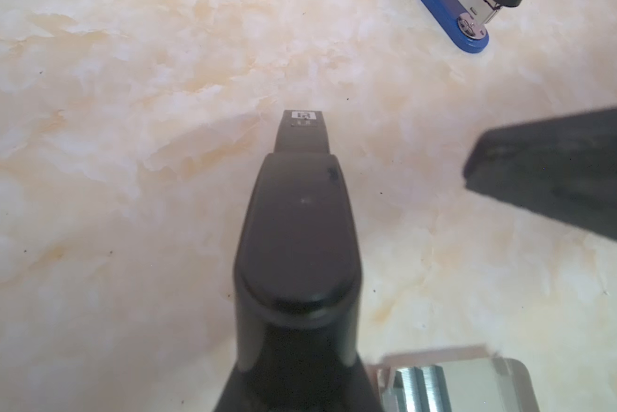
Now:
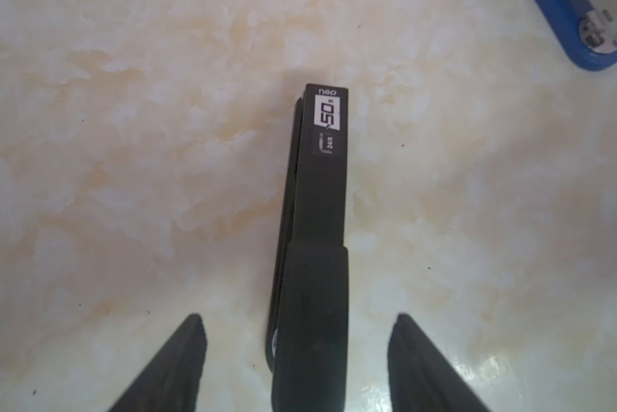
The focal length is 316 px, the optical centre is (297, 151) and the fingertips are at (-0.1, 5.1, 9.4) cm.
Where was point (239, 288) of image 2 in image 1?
[211, 221]
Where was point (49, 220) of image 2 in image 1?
out of view
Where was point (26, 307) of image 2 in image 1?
out of view
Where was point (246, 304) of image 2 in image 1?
[218, 236]
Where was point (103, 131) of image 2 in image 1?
[63, 83]
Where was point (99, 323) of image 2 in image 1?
[47, 269]
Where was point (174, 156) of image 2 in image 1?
[140, 105]
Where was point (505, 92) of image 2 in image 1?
[418, 64]
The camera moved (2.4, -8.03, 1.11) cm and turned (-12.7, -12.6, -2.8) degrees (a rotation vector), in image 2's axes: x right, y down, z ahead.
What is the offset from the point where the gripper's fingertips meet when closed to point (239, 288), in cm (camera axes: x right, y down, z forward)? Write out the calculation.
Same point in image 1: (211, 221)
Lens distortion: small
Corrected for the turn = (211, 221) rotated by (12.7, 12.6, 2.8) degrees = (282, 146)
Shift in y = 146 - 288 = -142 px
Pixels from centre = 146 - 151 = -5 px
Depth = (focal length * move down - pixels from centre * move ahead) / shift = (316 * (-8.03) - (-5) * 1.11) / (-142) = (-2537.48 - (-5.55)) / (-142) = -2531.93 / (-142) = 17.8 cm
Right of the camera ~ -3.2 cm
Down from the camera ~ 7.2 cm
From the fingertips = (right, down, depth) - fingertips = (-3.2, 7.2, 17.8) - (-0.1, 5.1, 9.4) = (-3.1, 2.1, 8.4) cm
Would closing now pinch that exact spot? no
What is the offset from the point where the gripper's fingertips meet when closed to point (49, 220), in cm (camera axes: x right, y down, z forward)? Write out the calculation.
Same point in image 1: out of view, so can't triangulate
Depth by eye ~ 18.9 cm
Right of the camera ~ -14.8 cm
Down from the camera ~ 3.9 cm
From the fingertips = (right, down, depth) - fingertips = (-14.8, 3.9, 18.9) - (-0.1, 5.1, 9.4) = (-14.7, -1.2, 9.5) cm
Would closing now pinch that exact spot? no
